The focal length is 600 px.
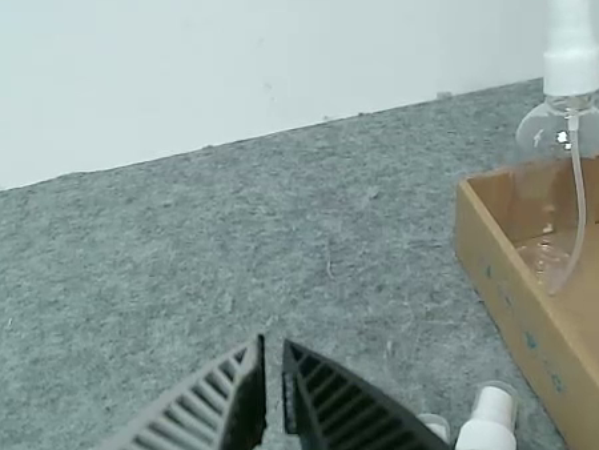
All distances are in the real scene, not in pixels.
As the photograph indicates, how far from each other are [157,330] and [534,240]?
0.206 metres

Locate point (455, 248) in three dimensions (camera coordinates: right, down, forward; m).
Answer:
(0.088, 0.013, 0.335)

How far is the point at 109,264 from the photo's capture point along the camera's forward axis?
14.58 inches

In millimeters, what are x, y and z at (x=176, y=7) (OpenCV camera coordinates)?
(-80, -143, 408)

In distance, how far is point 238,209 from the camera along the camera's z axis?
15.58 inches

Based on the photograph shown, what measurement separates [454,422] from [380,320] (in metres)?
0.068

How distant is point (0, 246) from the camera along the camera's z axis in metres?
0.401

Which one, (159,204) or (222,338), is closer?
(222,338)

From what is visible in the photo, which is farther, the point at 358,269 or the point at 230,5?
the point at 230,5

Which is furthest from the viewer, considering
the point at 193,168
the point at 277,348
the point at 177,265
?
the point at 193,168

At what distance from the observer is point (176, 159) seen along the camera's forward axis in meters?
0.455

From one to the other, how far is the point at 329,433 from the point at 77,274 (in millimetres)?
299

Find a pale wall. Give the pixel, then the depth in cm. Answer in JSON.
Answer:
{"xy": [237, 21], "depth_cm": 42.0}

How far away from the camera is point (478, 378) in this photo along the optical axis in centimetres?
27.0

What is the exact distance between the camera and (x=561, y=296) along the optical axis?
30.0 cm

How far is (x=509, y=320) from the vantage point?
10.81 inches

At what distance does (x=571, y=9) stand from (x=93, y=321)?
0.908ft

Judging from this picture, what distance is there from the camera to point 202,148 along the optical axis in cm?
46.6
